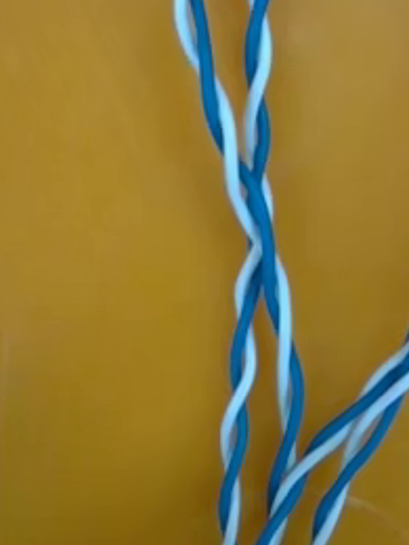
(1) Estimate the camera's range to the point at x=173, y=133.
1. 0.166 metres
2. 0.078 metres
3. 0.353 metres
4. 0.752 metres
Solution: 2.
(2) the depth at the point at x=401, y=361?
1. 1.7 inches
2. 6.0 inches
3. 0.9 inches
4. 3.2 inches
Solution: 4.
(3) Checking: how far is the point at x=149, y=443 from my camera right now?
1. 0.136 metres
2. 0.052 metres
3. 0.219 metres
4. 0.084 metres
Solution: 4.
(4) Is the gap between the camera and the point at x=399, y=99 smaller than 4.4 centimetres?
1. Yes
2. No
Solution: 2.
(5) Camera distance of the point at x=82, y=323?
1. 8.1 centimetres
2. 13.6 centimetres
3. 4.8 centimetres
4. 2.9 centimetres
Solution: 1.
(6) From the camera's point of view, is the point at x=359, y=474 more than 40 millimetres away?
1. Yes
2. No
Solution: 1.
